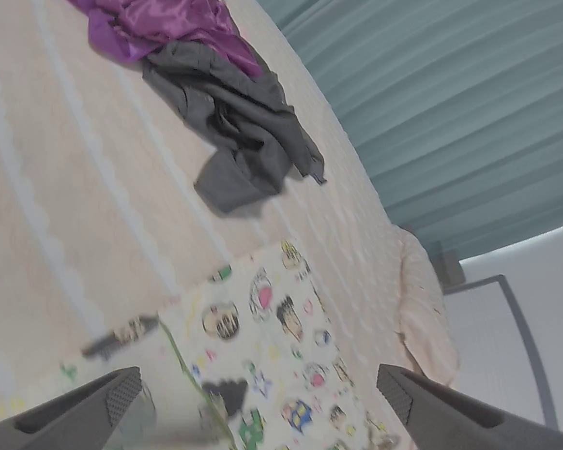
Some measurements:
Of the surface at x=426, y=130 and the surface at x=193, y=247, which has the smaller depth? The surface at x=193, y=247
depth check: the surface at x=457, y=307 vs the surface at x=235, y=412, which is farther The surface at x=457, y=307
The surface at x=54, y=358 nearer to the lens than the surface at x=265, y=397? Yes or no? Yes
